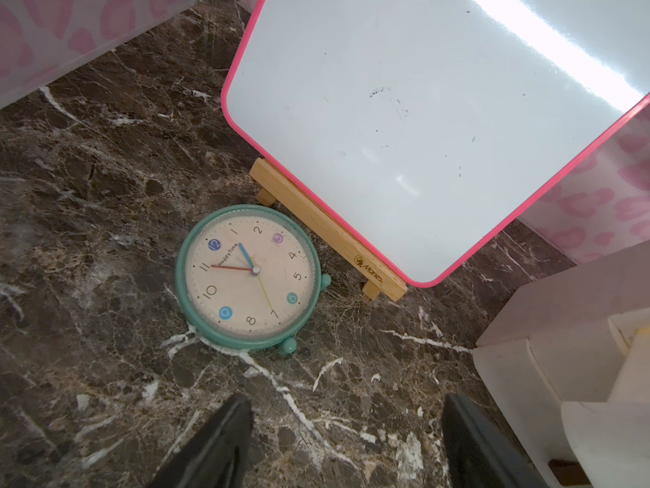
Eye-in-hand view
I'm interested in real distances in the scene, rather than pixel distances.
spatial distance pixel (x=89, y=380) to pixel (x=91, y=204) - 13.7 cm
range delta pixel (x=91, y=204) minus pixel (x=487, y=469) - 19.8 cm
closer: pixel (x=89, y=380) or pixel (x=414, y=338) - Pixel (x=89, y=380)
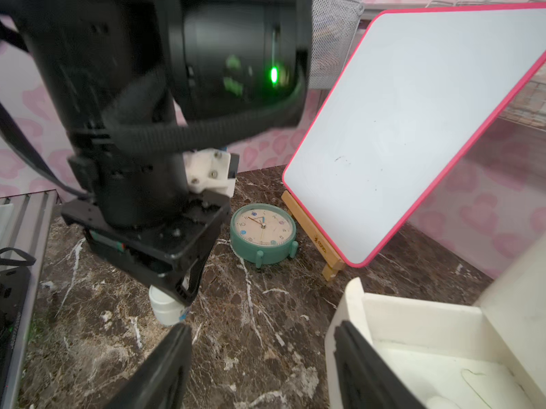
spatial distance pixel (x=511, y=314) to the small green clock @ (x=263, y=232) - 31.0 cm
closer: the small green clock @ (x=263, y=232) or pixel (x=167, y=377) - Pixel (x=167, y=377)
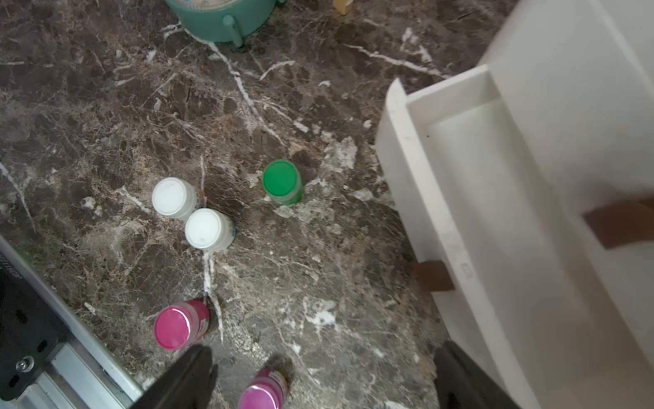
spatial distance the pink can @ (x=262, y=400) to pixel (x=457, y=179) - 23.8 cm
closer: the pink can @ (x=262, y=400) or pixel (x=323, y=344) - The pink can @ (x=262, y=400)
